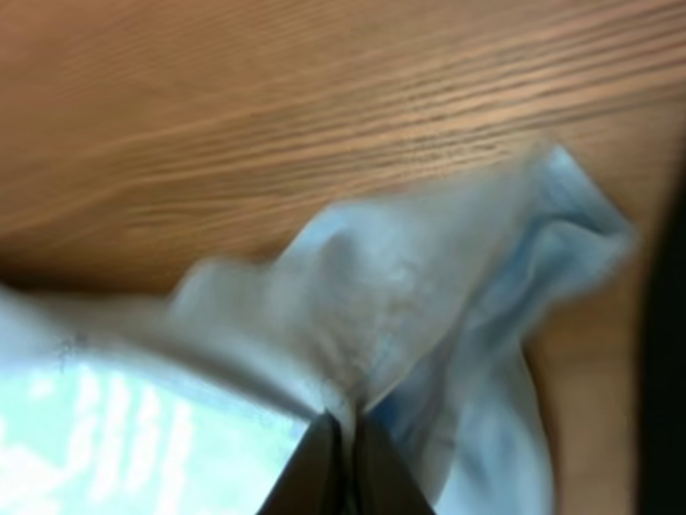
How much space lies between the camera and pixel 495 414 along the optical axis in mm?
201

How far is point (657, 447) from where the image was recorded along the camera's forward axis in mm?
183

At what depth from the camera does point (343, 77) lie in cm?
21.0

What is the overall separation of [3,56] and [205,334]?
7.50 inches

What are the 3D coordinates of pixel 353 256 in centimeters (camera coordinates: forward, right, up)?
(21.5, 0.4, 0.0)

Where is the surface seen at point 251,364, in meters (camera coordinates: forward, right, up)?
(0.229, -0.041, -0.048)

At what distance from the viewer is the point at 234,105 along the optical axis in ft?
0.75

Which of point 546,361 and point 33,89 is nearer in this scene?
point 546,361

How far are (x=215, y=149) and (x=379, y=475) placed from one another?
19.5 cm

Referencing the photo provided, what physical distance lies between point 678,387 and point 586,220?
0.222 feet

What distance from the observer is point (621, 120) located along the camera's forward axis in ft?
0.58

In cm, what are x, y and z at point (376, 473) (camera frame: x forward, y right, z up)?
(6.8, 0.5, -2.9)

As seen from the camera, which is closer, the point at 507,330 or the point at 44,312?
the point at 507,330

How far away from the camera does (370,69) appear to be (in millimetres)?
206

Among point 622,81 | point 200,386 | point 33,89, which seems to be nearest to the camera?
point 622,81

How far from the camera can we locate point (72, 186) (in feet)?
0.88

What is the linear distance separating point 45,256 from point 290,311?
0.15 metres

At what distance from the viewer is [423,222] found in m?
0.20

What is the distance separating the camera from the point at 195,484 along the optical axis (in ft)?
0.83

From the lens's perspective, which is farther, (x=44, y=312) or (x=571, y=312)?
(x=44, y=312)

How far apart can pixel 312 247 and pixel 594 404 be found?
5.08 inches

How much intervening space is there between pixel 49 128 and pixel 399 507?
28.2 cm

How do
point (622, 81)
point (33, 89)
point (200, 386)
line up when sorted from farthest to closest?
point (33, 89) > point (200, 386) > point (622, 81)
